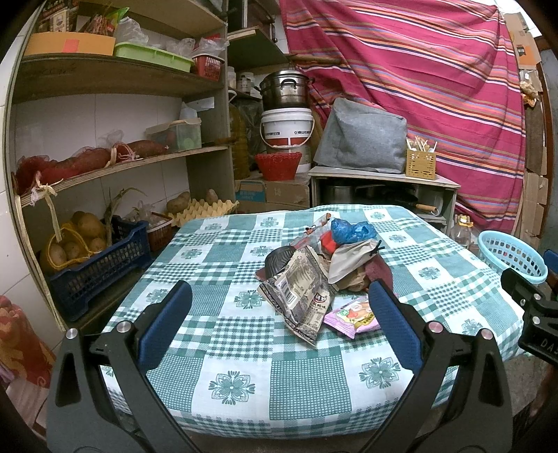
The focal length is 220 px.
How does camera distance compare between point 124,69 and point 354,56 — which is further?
point 354,56

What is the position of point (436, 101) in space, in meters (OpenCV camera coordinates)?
(0.975, -0.744, 0.910)

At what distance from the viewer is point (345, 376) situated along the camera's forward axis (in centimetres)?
17.6

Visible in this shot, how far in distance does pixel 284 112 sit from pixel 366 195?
2.118ft

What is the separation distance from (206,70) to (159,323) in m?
0.91

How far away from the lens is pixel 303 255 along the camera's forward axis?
0.922 ft

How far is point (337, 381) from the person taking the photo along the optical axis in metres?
0.17

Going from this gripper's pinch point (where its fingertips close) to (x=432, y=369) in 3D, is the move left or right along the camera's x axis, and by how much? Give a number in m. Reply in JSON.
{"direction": "right", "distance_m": 0.049}

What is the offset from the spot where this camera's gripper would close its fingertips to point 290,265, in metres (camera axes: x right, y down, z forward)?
(0.014, 0.016, 0.122)

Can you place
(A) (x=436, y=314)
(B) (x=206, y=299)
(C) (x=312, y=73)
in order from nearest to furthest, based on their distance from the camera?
(A) (x=436, y=314) → (B) (x=206, y=299) → (C) (x=312, y=73)

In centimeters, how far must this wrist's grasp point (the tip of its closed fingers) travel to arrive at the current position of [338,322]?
14.3

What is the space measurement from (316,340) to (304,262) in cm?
10.2

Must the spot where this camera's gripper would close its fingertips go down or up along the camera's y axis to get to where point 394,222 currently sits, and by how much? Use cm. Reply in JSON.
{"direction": "up", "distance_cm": 3.3}

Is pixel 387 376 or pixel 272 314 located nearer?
pixel 387 376

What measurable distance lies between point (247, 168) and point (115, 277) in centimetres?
87.0

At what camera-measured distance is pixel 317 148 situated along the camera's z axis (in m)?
1.23

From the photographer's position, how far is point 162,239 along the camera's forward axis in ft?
2.02

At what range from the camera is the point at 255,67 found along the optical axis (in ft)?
3.88

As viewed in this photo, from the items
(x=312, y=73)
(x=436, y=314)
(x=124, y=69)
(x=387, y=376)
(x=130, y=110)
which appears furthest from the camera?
(x=312, y=73)

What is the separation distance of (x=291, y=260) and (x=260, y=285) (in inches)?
2.55

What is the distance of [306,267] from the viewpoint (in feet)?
0.89

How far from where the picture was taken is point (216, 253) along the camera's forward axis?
45.0 cm

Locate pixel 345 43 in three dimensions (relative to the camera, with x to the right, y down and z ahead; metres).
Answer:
(0.409, -1.109, 0.946)

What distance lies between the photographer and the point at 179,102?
0.85m

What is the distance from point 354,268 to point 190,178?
0.97 m

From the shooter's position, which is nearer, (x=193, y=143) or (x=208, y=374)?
(x=208, y=374)

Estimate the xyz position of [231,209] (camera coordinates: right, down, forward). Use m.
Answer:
(-0.206, -0.054, 0.924)
